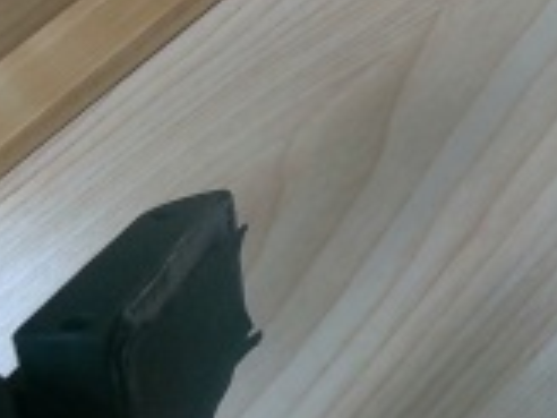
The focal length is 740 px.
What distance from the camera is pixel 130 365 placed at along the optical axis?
0.255 feet

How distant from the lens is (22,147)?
0.215 meters

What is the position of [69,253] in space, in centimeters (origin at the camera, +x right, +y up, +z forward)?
(-5.2, -1.2, 20.8)

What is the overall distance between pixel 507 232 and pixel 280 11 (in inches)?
3.51

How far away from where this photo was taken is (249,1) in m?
0.218

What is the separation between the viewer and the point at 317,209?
0.195 metres

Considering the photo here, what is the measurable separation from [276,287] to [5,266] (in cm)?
7.2

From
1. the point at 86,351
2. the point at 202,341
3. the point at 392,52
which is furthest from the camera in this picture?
the point at 392,52

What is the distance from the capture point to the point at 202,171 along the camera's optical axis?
0.676ft

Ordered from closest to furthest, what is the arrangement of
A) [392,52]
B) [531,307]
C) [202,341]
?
[202,341] < [531,307] < [392,52]

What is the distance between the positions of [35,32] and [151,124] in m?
0.041

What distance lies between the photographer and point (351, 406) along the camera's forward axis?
7.03 inches

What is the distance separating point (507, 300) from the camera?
0.176 metres

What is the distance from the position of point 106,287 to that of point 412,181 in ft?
0.391

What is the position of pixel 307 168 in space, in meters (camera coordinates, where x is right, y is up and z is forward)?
(0.008, 0.011, 0.200)

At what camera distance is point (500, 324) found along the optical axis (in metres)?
0.175

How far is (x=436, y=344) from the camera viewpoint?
0.178 meters

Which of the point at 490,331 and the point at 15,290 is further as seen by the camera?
the point at 15,290

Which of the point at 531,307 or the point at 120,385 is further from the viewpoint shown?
the point at 531,307

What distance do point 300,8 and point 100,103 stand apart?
0.198 ft

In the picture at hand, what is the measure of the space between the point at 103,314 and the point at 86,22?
0.499 feet

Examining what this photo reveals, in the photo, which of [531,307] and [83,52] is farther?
[83,52]

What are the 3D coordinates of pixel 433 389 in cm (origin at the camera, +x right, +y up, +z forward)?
(3.7, -4.4, 17.5)
